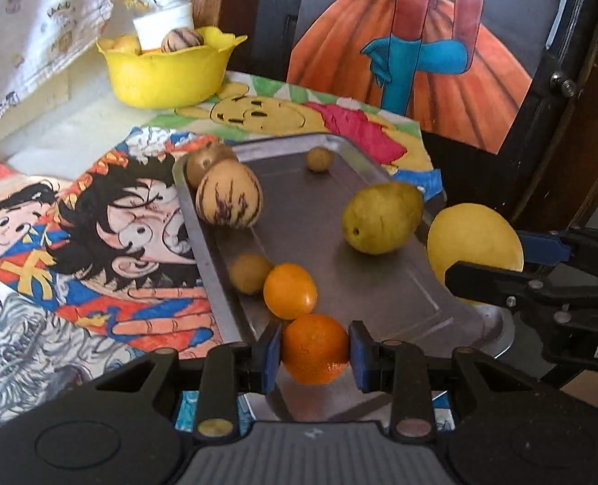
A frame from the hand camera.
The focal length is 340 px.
Please determine whether the orange at (315, 353) is closer to the camera than pixel (238, 25).
yep

Please determine whether pixel (243, 110) is closer to the camera than the pear-shaped yellow-green fruit at (380, 217).
nope

Please determine whether pixel (533, 113) is closer to the camera than the striped fruit at (229, 195).
nope

Please determine whether pixel (493, 122) is closer to the camera than pixel (41, 218).
nope

Please determine whether pixel (367, 231) is closer to the camera than pixel (177, 159).
yep

Roughly how far is the orange at (315, 353) from pixel (533, 113) in the actual scene, in cm? Leave out the unit.
91.9

Please give distance of pixel (243, 110) from the striped fruit at (229, 195). In cm, please. Leave out the unit.
28.3

how far away is pixel (41, 218) from the pear-shaped yellow-green fruit at (380, 217)
In cm, please. Leave out the unit.
29.4

